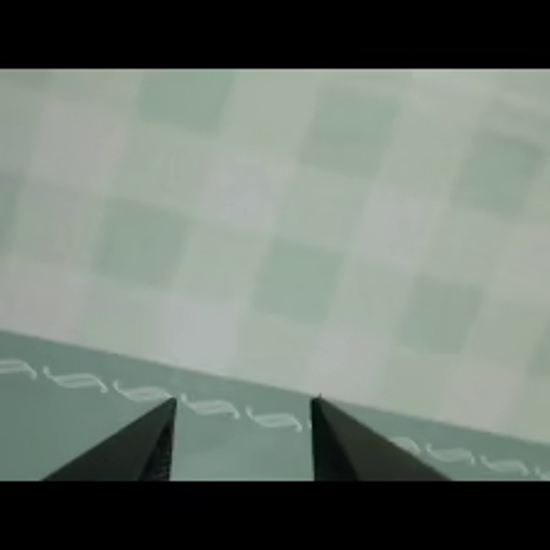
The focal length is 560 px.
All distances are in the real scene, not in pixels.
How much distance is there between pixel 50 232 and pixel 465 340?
0.742 ft

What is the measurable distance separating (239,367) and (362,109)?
144mm

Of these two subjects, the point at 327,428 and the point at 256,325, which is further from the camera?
the point at 256,325

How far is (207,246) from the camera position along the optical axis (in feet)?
0.925

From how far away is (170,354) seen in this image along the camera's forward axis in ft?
0.970

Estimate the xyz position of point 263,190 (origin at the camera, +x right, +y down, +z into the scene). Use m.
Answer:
(0.012, -0.057, 0.277)

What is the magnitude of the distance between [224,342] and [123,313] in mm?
54

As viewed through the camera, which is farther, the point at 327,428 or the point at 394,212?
the point at 394,212

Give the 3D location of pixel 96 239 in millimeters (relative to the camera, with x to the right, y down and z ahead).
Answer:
(-69, -33, 275)

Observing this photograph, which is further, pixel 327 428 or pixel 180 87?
pixel 180 87

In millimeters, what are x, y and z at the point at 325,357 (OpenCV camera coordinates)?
(47, 28, 305)

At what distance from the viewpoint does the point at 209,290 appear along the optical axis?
0.288 m

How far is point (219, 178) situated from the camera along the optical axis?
0.274 m

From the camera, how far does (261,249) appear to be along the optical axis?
28.5cm

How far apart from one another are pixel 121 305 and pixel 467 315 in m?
0.185

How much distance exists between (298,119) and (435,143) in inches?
2.78

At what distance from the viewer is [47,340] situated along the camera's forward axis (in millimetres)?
287

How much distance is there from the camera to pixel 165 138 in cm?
26.7

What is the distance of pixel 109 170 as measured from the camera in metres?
0.268

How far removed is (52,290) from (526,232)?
246 millimetres

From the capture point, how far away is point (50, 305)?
0.282 meters
